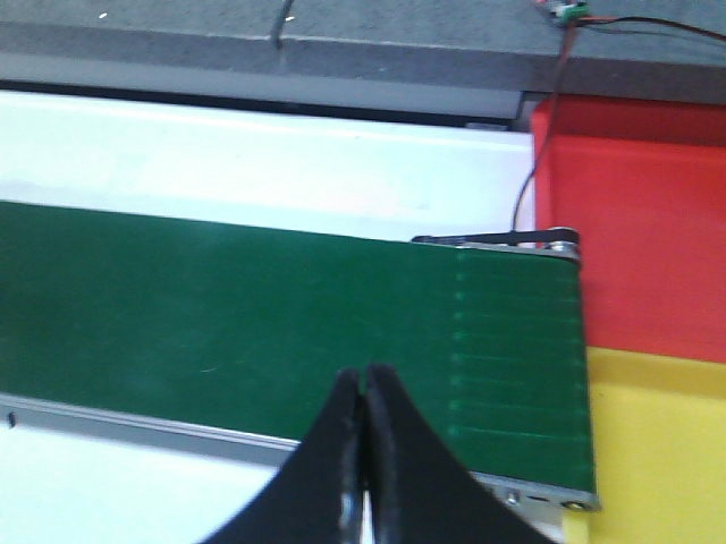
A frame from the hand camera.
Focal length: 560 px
What depth would a depth sensor at the camera report for pixel column 643, row 234? Roughly is fine. Spell it out.
forty-seven centimetres
Check whether the distance from the camera to pixel column 267, row 436 exceeds 10 centimetres. Reply YES or NO.
YES
depth of pixel column 703, row 520
Roughly is fine. Spell it out.
thirty-four centimetres
Pixel column 402, row 404 — depth? Roughly is fine. Spell it out.
nine centimetres
